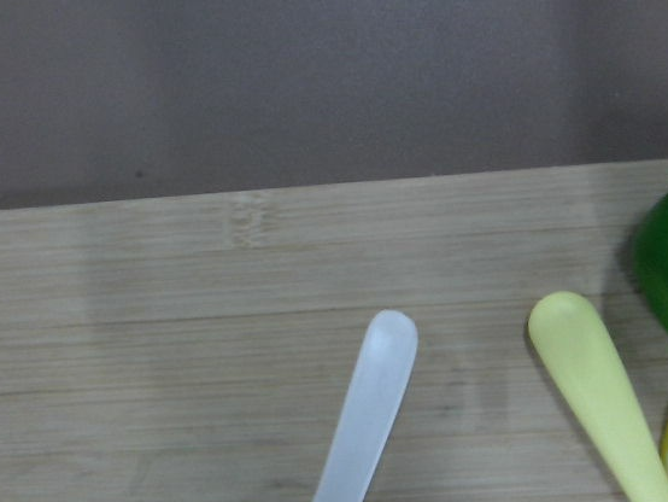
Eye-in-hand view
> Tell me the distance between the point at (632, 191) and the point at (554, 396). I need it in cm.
7.1 centimetres
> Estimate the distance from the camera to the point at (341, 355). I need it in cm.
18.7 centimetres
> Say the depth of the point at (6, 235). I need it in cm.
19.1 centimetres
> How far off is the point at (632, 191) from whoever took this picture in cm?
17.7 centimetres
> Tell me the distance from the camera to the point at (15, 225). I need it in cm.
19.1 centimetres
